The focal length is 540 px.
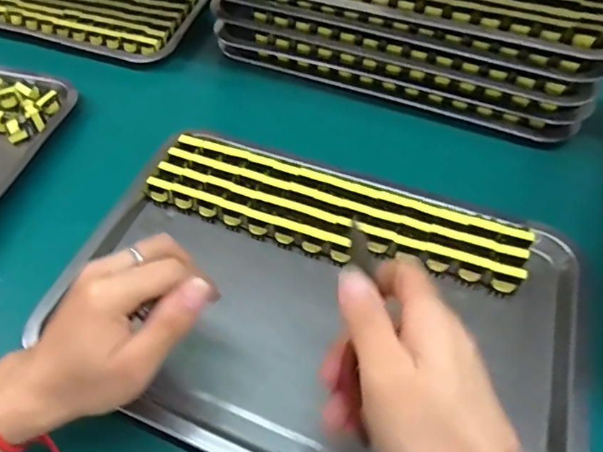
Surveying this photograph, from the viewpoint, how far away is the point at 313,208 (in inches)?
19.13

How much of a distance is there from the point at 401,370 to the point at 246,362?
222 millimetres

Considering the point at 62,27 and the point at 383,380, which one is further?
the point at 62,27

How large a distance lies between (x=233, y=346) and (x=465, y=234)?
0.213m

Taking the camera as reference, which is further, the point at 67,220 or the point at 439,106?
the point at 439,106

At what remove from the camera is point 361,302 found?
11.18 inches

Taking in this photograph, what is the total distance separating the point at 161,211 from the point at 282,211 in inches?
4.41

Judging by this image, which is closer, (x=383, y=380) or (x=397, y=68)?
(x=383, y=380)

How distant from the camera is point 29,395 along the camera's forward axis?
0.293 metres

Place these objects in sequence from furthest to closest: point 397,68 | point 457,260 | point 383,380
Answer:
point 397,68, point 457,260, point 383,380

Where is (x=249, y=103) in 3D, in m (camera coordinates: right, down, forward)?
(-0.068, -0.154, 0.675)

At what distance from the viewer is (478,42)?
52.7 centimetres

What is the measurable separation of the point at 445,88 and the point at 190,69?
29.5cm

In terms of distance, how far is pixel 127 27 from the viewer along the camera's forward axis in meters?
0.636

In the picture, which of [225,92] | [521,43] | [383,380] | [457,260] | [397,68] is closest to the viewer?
[383,380]

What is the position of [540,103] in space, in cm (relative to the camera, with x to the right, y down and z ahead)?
(22.2, -11.8, 56.1)

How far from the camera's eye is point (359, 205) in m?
0.491

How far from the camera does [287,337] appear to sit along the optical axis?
0.465 m

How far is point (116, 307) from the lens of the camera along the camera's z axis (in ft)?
0.963

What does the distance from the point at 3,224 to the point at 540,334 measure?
1.507 ft

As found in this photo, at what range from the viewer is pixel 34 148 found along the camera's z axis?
0.491m

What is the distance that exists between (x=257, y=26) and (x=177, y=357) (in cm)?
36.6

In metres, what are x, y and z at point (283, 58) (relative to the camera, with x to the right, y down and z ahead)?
(-0.023, -0.194, 0.627)
